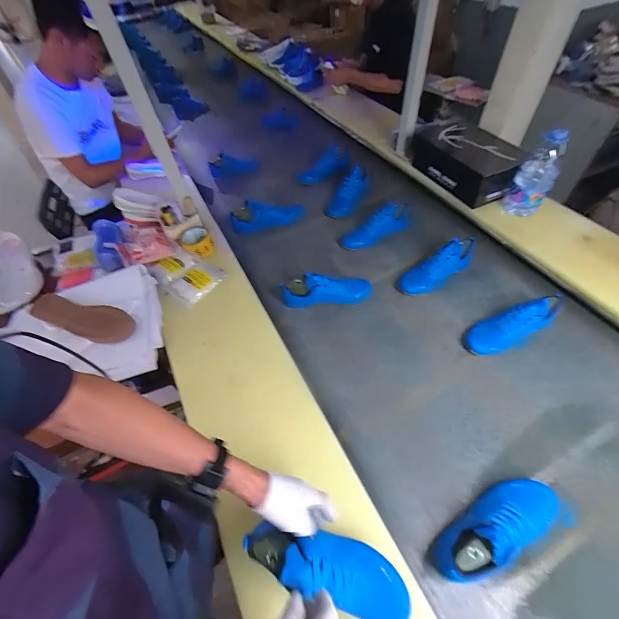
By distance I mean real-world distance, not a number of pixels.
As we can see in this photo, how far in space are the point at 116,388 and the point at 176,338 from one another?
45.5 centimetres

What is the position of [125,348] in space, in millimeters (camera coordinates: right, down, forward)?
(-442, 95, 765)

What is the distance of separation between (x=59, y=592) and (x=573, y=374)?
0.976 meters

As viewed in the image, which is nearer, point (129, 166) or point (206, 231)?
point (206, 231)

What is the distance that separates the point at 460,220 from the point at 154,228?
104.8 centimetres

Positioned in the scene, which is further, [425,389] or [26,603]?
[425,389]

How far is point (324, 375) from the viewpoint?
2.631 feet

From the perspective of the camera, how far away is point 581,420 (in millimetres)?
703

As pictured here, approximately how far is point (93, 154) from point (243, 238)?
0.748 meters

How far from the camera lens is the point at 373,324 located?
2.849ft

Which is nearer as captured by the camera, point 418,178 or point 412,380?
point 412,380

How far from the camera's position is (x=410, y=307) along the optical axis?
90.1cm

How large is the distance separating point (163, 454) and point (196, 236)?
2.464ft

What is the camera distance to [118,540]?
0.299m

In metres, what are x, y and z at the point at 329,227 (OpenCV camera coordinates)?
(0.068, -0.284, 1.106)

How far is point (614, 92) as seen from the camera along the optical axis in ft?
5.894

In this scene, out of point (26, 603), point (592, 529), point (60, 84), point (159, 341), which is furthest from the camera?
point (60, 84)

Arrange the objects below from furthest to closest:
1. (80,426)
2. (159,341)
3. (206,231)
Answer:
(206,231) > (159,341) > (80,426)

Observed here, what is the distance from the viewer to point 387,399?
2.470 ft

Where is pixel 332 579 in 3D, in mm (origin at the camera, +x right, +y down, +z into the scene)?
(34, 394, 463)

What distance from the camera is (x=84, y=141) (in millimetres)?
1292

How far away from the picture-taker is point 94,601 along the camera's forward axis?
23.9cm

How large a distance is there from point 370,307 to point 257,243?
1.592ft
